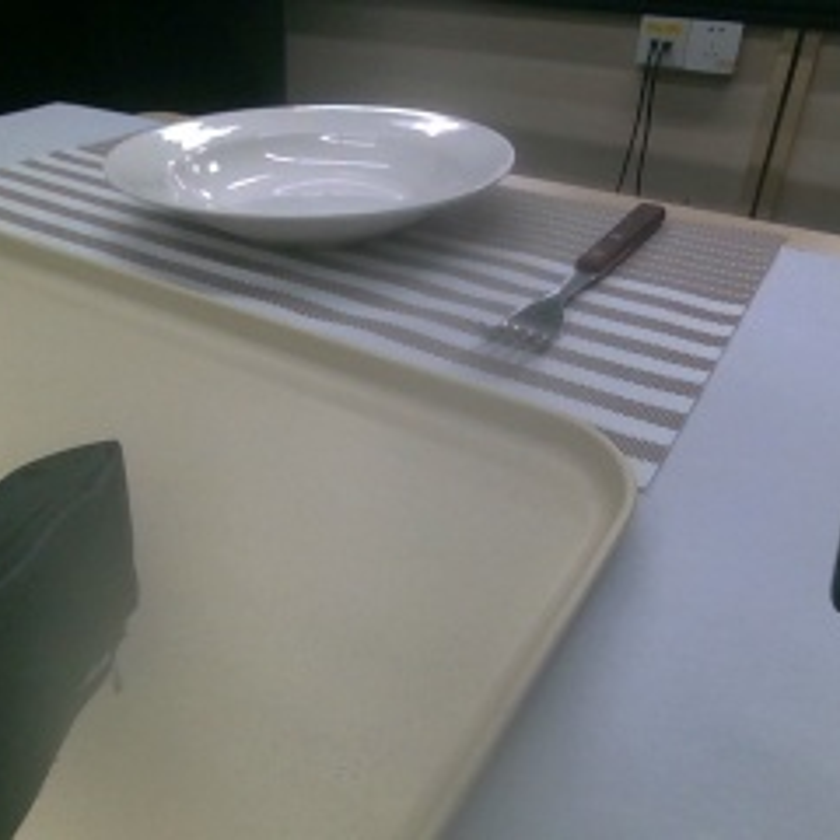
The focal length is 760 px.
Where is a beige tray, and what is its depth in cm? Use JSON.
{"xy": [383, 516], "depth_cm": 20.8}
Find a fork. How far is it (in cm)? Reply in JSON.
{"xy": [533, 327], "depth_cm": 30.7}
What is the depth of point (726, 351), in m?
0.294
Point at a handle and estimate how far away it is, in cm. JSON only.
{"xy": [642, 222], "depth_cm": 39.0}
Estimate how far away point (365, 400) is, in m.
0.255
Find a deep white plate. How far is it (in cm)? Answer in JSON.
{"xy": [316, 173], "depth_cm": 45.6}
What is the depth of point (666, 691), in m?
0.167
